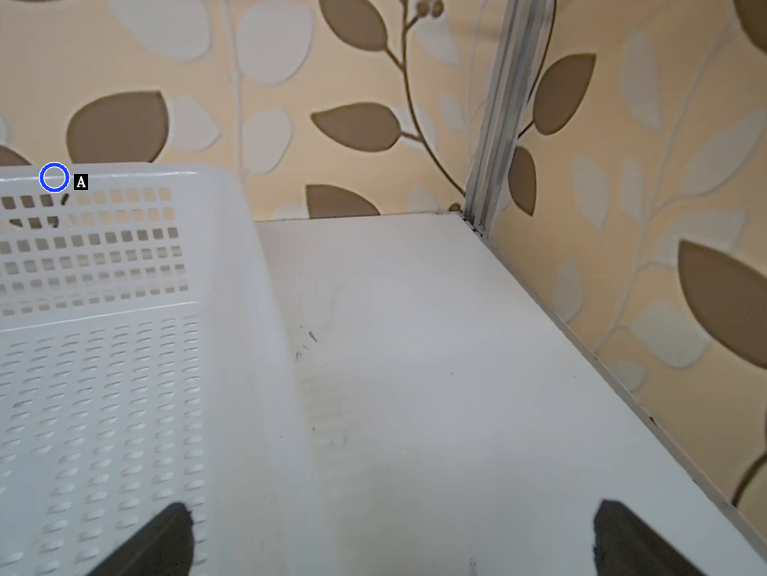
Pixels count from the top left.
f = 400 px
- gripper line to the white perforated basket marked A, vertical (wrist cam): Up: 0.033 metres
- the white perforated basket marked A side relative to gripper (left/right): Left
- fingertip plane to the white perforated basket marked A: 0.219 metres
